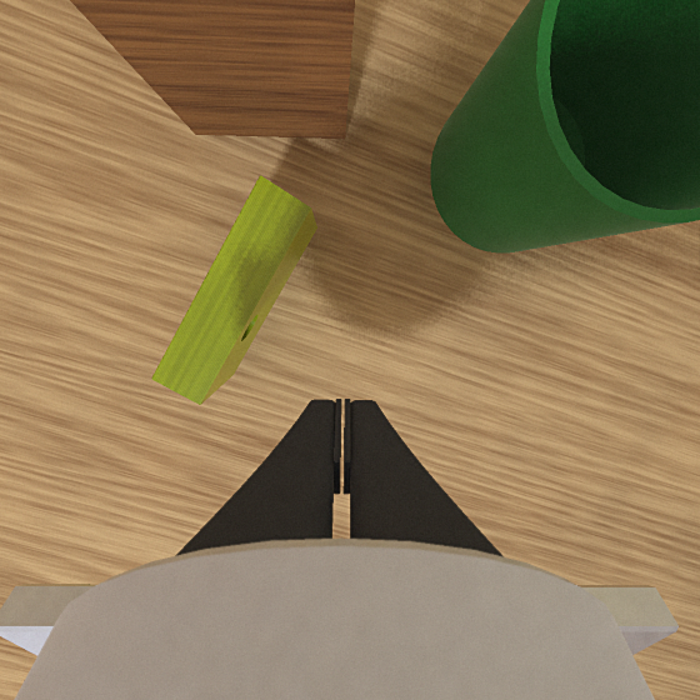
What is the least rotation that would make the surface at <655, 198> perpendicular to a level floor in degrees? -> 0°
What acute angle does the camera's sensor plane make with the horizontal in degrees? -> 11°
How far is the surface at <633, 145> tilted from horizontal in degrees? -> 90°
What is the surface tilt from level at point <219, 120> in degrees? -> 90°
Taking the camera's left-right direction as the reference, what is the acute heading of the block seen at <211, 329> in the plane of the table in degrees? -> 59°
